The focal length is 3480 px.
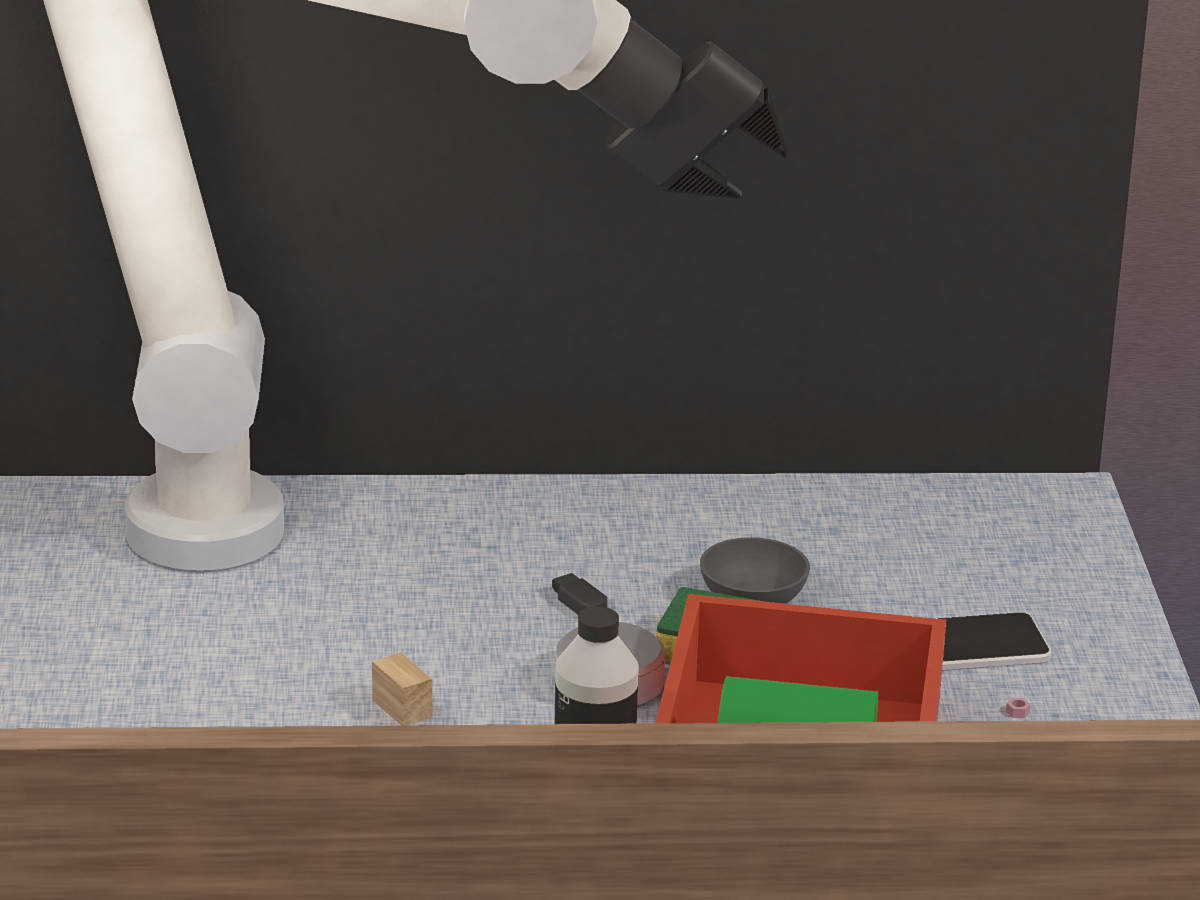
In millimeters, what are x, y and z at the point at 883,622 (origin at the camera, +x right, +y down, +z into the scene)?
(218, 133, 2678)

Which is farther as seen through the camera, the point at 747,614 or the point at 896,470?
the point at 896,470

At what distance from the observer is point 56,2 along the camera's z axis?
2662 mm

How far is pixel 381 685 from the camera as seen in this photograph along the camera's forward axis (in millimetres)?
2677

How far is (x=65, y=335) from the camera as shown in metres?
3.039

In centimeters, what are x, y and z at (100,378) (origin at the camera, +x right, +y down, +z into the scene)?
(-43.9, -6.3, 306.1)

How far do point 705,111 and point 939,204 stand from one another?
369 mm

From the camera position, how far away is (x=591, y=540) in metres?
2.927

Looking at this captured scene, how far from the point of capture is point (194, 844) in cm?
180.8

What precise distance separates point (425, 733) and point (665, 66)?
40.19 inches

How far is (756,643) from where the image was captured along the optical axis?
2.703 meters

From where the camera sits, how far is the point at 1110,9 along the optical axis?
9.673 feet

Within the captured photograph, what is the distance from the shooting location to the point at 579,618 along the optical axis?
254.5 cm

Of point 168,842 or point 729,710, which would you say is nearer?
point 168,842

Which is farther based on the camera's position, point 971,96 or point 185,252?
point 971,96

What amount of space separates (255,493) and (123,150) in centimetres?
34.6

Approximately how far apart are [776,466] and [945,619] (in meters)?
0.369
